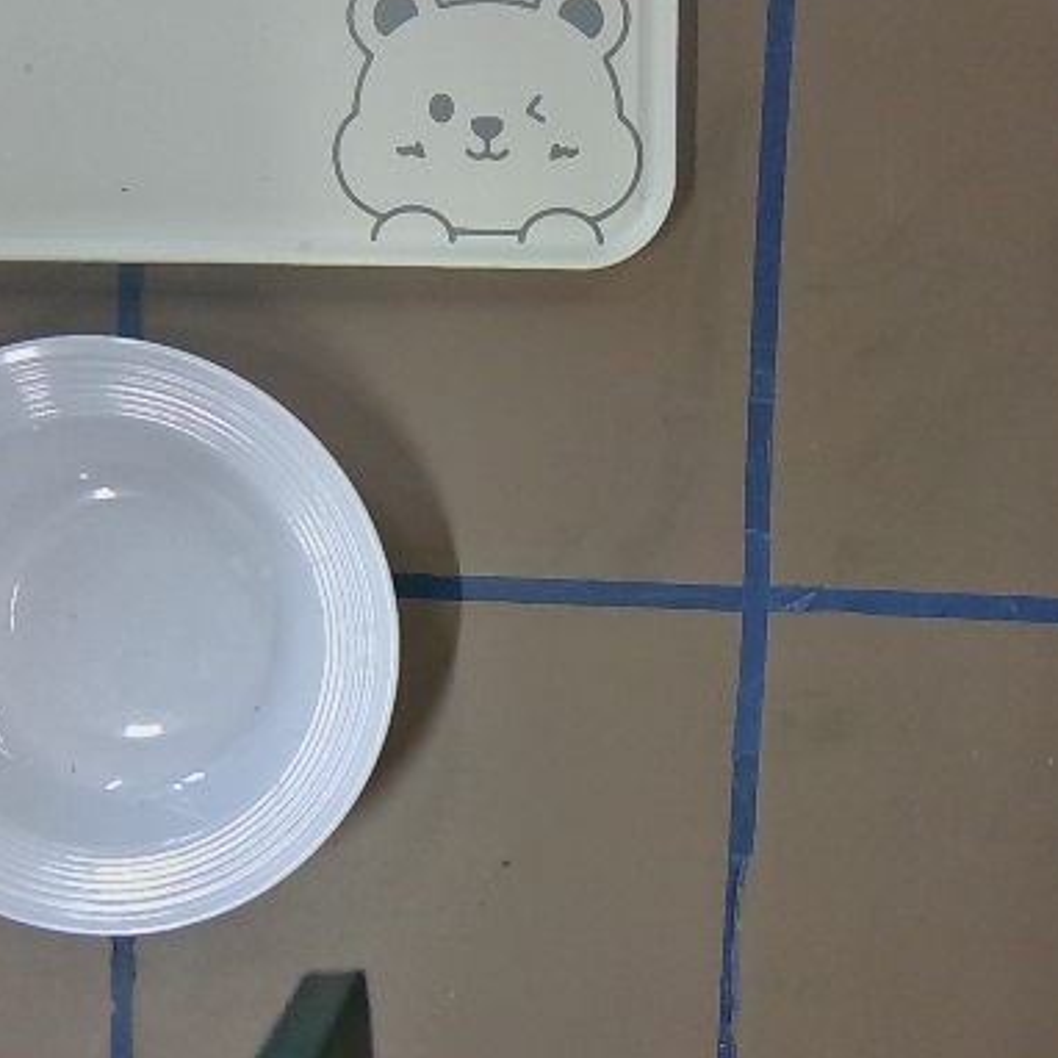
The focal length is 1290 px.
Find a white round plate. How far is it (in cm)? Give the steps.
Position in the image: (95, 596)
Endpoints: (98, 339), (98, 931)
Span in the image = 931 − 339 = 592 px
Real span ≈ 22.1 cm
Distance from the camera = focal length × real span / span in the image = 1290 × 22.1 / 592 = 48.2 cm
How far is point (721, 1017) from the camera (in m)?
0.515
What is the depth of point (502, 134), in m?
0.483
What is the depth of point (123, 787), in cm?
50.0
